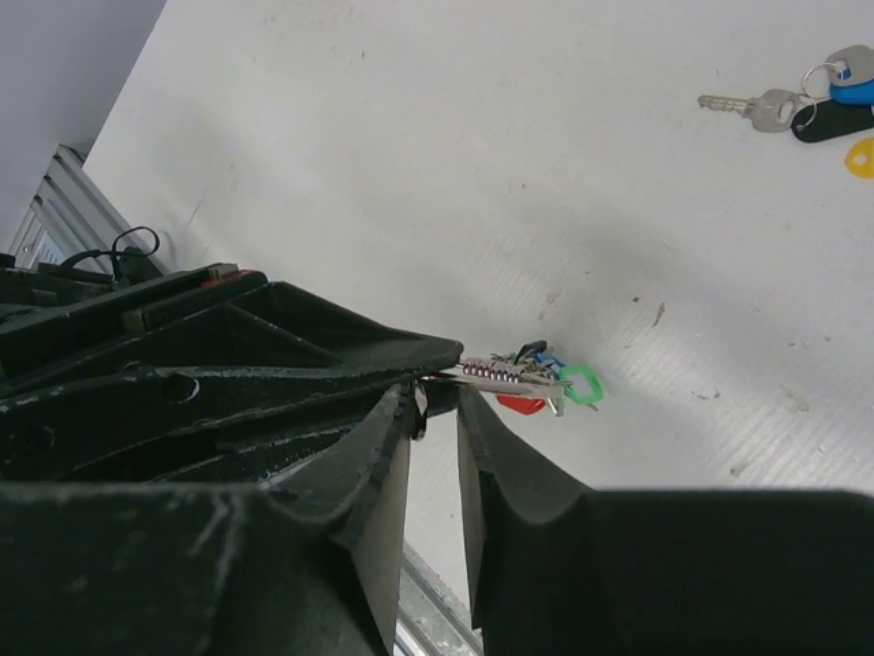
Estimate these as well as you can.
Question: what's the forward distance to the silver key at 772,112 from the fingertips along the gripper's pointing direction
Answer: 21.0 centimeters.

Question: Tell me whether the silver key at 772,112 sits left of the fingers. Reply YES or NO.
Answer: NO.

